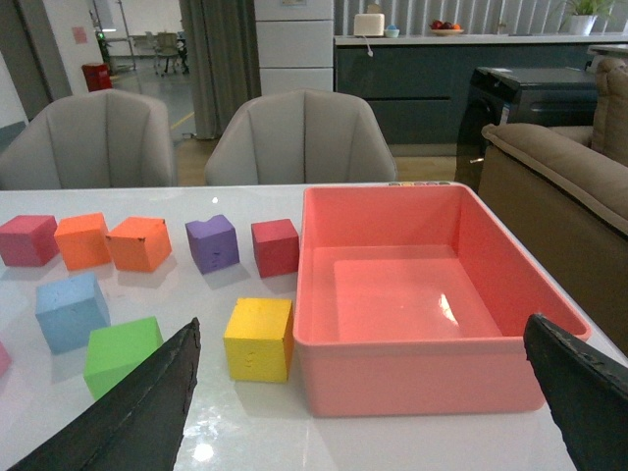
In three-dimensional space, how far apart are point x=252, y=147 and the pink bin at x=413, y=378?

I'd say 31.9 inches.

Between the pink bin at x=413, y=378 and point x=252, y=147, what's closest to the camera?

Looks like the pink bin at x=413, y=378.

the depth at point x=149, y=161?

It's about 39.0 inches away.

